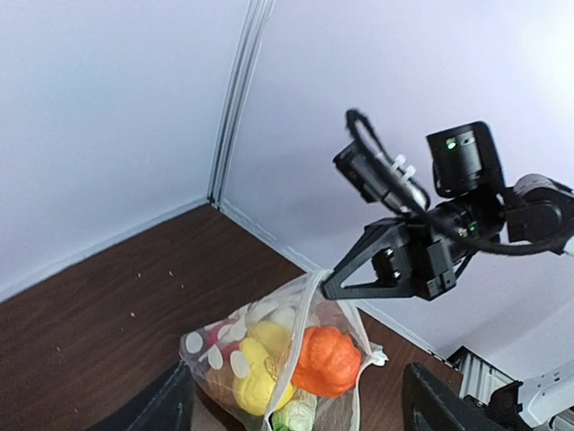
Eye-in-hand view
What's the depth to the point at (154, 43)? Answer in centimetres. Roughly is fine. Write numbers in words.
Answer: forty-one centimetres
What's the depth to the point at (291, 315)? Answer in centimetres. Roughly is fine. Write numbers in words.
Answer: twenty-six centimetres
What's the depth to the point at (291, 172)? Answer in centimetres. Roughly is fine. Write numbers in words.
Answer: sixty-four centimetres
What's the depth to the point at (540, 94)? Answer in centimetres. Roughly is fine. Write numbers in words.
Answer: thirty-four centimetres
What's the depth to the point at (447, 242)? Answer in centimetres. Roughly is fine. Write numbers in words.
Answer: twenty-three centimetres
What's the depth to the point at (345, 277)? Answer in centimetres. Roughly is fine. Write numbers in words.
Answer: twenty-five centimetres
Depth reading at the point at (81, 206)? Answer in centimetres. Roughly is fine. Write numbers in words.
Answer: forty-four centimetres
Please compute the straight-line distance between the point at (540, 94) and the point at (345, 277). Answer in centimetres. Roughly is fine. Write numbers in words.
Answer: forty-three centimetres
